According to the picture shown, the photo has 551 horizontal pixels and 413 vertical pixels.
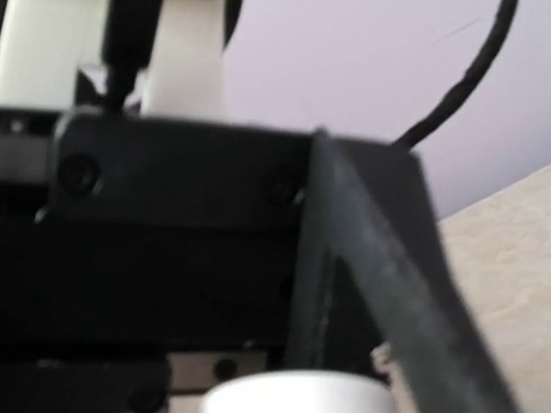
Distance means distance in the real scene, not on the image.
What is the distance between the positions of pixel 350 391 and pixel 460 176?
76.9 centimetres

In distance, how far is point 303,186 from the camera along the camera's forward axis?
0.142 m

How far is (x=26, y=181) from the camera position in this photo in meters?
0.133

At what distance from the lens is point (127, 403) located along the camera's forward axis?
0.138 meters

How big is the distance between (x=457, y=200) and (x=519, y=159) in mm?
95

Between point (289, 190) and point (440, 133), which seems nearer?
point (289, 190)

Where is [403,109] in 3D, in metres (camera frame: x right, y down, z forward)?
(0.141, -0.108, 0.785)

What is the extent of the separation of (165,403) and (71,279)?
32 millimetres

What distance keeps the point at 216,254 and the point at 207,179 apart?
16mm

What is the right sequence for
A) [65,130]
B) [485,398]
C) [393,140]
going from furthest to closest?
[393,140] → [65,130] → [485,398]

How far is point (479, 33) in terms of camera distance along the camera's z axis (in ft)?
2.580

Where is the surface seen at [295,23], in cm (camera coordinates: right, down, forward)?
(2.0, -18.8, 73.0)

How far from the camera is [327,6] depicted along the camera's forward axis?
734mm

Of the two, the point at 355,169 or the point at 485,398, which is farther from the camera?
the point at 355,169

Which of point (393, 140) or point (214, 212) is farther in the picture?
point (393, 140)

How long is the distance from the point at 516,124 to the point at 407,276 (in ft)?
2.565

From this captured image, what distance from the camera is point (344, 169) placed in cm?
12.7

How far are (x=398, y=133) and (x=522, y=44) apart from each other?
0.613 feet

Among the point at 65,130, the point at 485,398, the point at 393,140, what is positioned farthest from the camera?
the point at 393,140

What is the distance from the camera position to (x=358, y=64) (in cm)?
75.8

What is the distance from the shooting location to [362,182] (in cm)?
12.3

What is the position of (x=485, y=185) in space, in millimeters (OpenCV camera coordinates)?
(250, -26, 839)

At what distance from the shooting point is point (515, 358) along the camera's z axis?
20.57 inches
